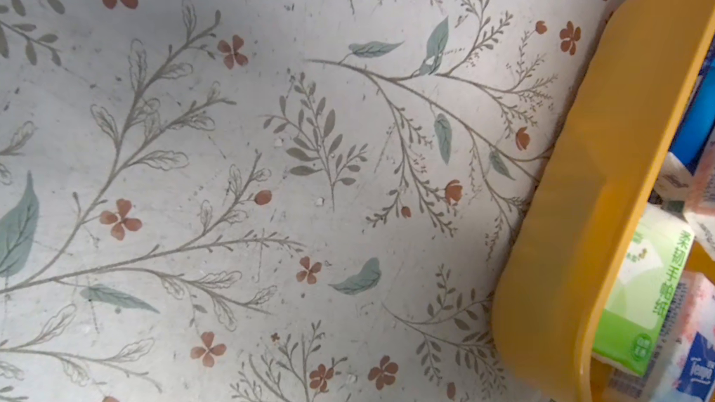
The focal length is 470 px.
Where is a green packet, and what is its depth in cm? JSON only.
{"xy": [664, 237], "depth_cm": 21.6}
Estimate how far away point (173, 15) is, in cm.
17.8
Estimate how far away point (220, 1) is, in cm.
18.4
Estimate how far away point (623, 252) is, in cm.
19.4
